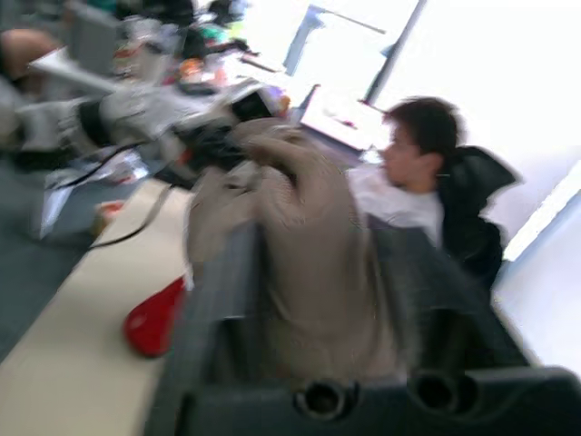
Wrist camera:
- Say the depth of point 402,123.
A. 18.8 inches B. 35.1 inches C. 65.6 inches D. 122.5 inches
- B
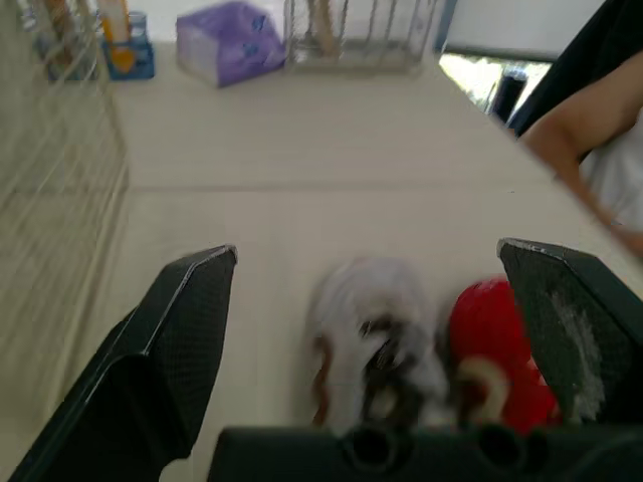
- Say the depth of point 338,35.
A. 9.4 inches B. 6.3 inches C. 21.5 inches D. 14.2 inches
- C
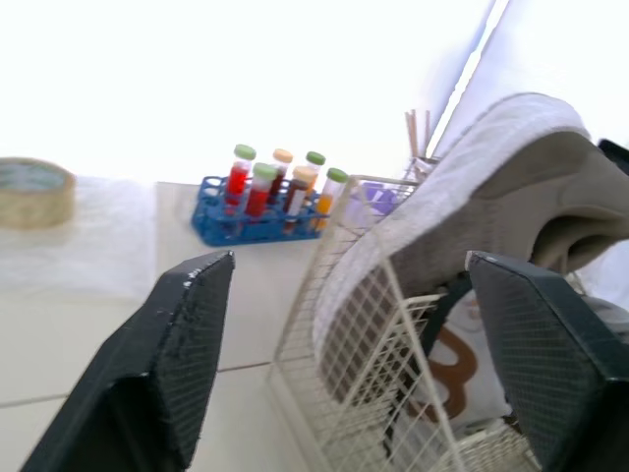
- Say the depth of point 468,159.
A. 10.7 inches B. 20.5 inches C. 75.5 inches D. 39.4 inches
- A
